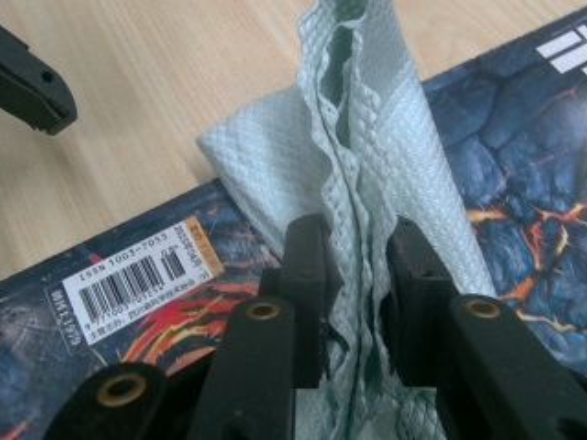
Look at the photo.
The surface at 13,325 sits 0.106 m from the camera.
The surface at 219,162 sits 0.100 m from the camera.
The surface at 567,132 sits 0.139 m from the camera.
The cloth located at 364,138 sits 0.090 m from the camera.
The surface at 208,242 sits 0.117 m from the camera.
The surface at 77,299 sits 0.110 m from the camera.
